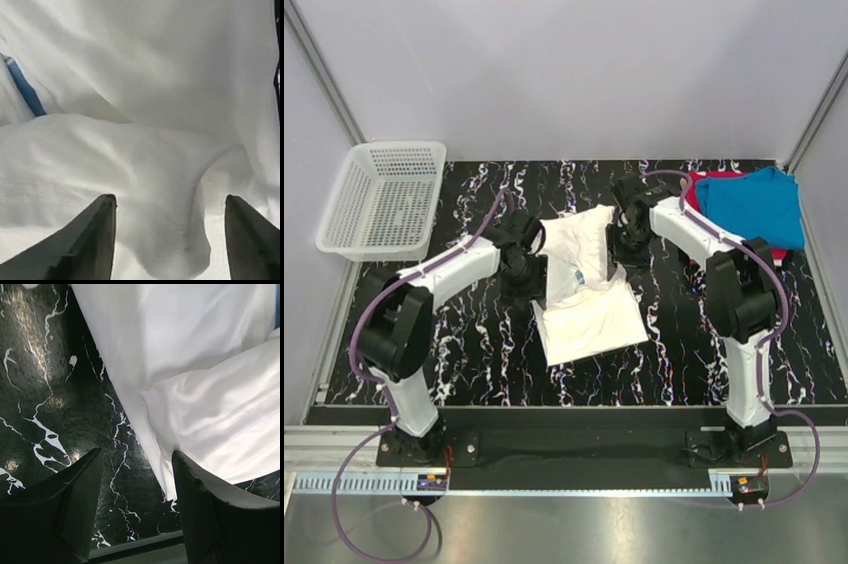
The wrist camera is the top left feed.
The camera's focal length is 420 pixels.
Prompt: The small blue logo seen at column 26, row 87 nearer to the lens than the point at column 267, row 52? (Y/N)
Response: N

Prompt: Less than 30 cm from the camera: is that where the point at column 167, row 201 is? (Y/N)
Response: Y

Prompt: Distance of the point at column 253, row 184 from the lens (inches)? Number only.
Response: 6.9

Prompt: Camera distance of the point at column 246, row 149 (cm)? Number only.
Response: 16.8

